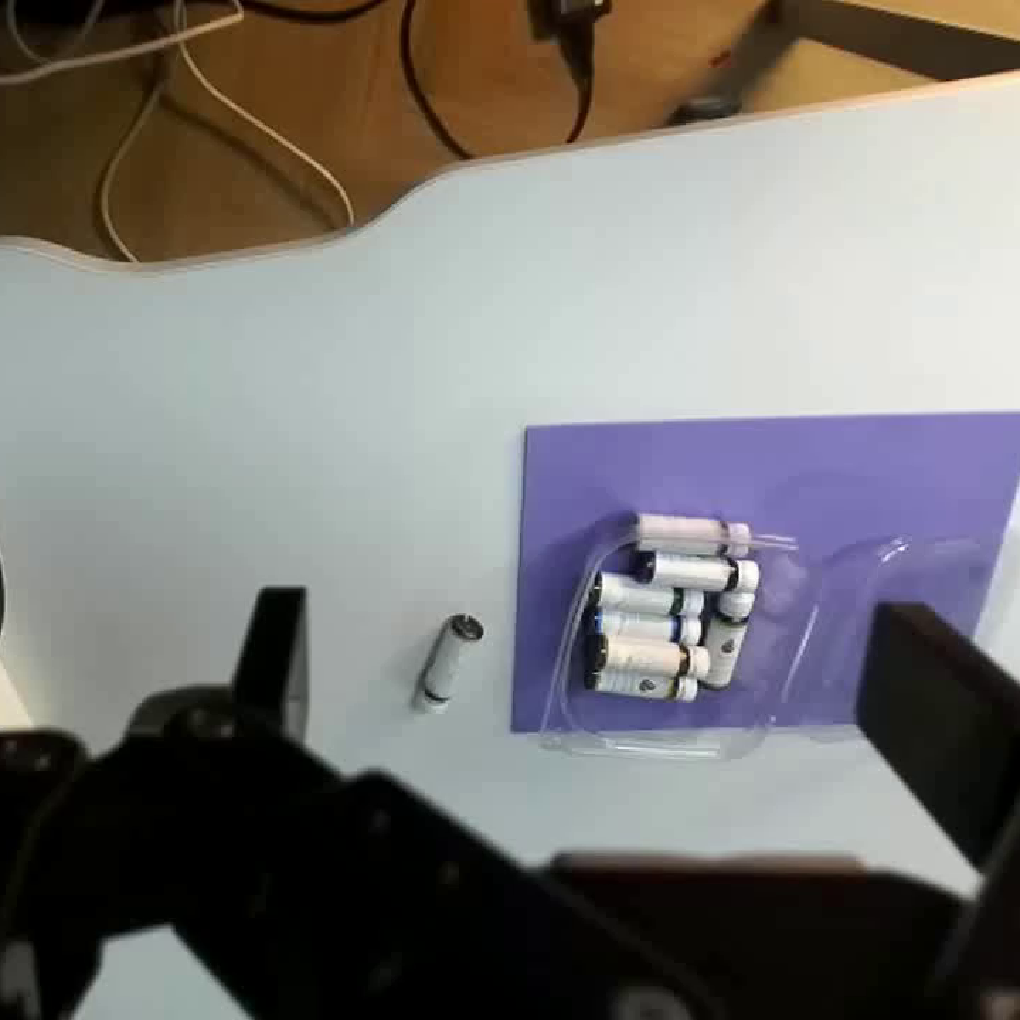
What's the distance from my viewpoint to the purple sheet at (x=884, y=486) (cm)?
Maybe 68 cm.

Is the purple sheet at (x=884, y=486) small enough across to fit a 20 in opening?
Yes

